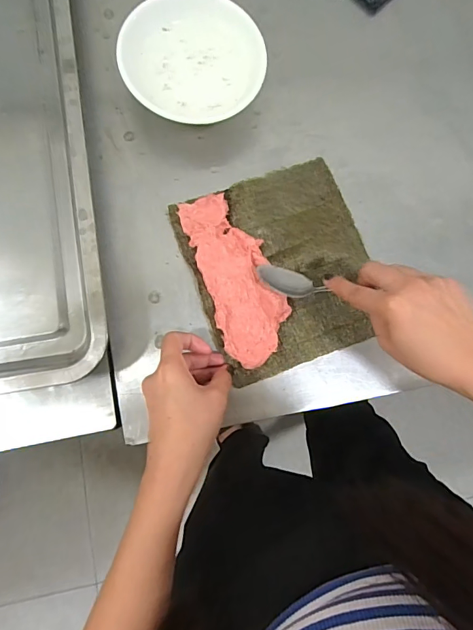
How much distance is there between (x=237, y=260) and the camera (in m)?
0.416

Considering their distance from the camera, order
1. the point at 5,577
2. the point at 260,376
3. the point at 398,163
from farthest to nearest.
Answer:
the point at 5,577, the point at 398,163, the point at 260,376

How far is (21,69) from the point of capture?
0.441m

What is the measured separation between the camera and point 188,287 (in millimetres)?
427

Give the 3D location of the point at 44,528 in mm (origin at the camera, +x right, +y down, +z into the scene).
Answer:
(-500, 554, 1102)

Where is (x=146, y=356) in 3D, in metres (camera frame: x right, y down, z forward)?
(-0.089, 0.041, 0.415)

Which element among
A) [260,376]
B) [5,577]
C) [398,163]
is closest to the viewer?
[260,376]

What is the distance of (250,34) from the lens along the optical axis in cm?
42.7

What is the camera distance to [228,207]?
0.436 m

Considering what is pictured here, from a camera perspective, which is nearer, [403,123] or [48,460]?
[403,123]

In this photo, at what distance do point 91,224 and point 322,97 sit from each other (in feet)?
1.005

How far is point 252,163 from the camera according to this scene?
1.477ft

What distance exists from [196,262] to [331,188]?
172 mm

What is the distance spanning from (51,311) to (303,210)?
278mm

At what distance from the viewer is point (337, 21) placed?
0.487 m

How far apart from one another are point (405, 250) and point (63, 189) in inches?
14.55

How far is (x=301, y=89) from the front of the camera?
47.8 centimetres

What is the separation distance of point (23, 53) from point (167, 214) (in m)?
0.232

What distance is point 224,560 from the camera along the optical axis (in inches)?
16.35

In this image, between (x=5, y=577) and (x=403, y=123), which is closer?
(x=403, y=123)

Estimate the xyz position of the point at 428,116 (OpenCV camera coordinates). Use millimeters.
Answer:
(226, -234, 485)

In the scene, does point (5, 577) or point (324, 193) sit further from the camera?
point (5, 577)

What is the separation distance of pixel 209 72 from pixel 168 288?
0.785 ft
